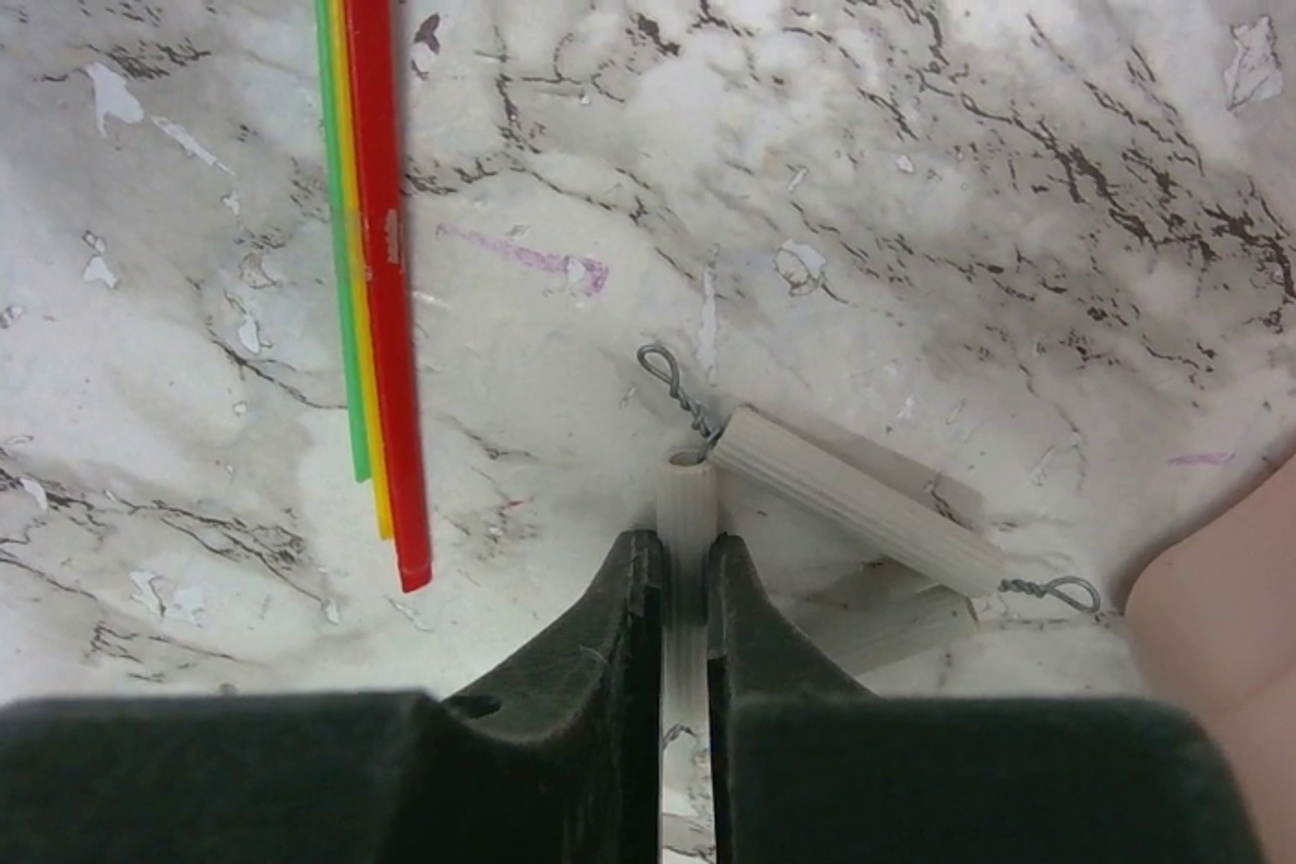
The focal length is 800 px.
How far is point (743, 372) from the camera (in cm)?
13.4
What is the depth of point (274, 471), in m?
0.143
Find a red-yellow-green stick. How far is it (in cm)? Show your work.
Pixel: (375, 277)
Endpoints: (339, 297), (409, 293)
Apparent span = √((409 - 339)² + (297 - 293)²) = 70 px
Physical span ≈ 1.1 cm
Distance from the camera = focal length · physical span / apparent span = 800 · 1.1 / 70 = 12.6 cm
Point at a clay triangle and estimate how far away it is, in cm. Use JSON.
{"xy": [855, 499], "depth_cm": 14.0}
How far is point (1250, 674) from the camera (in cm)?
11.8
